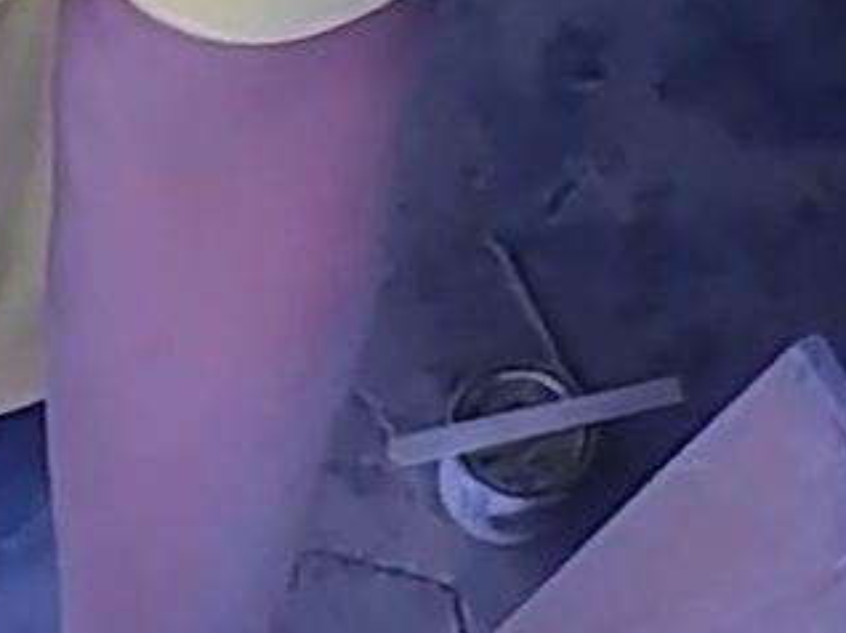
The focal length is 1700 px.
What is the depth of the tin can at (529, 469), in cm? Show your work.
Endpoints: (516, 364), (516, 544)
Actual size ≈ 12.9 cm
Apparent size = 544 - 364 = 180 px
Depth = focal length × actual size / apparent size = 1700 × 12.9 / 180 = 121.8 cm
